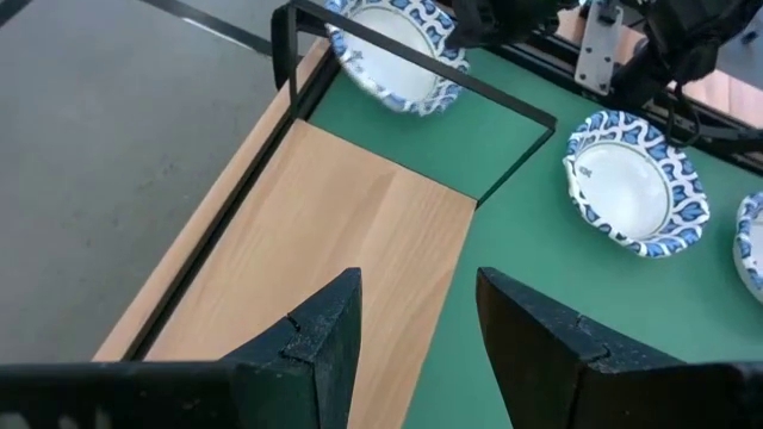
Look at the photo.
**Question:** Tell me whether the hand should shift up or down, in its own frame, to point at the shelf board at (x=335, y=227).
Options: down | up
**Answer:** down

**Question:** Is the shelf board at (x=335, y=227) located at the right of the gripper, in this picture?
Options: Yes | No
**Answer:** No

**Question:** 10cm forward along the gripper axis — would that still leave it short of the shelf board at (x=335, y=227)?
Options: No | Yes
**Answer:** Yes

